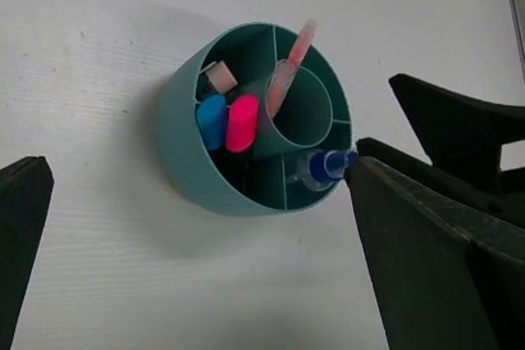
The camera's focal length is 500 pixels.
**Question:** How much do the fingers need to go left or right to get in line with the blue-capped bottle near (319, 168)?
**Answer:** 0.080 m to the right, approximately.

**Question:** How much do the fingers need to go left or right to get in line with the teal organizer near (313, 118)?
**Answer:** 0.079 m to the right, approximately.

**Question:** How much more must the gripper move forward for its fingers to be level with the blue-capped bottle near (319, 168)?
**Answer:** It's 0.117 m.

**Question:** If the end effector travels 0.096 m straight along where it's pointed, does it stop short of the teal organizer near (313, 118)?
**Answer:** yes

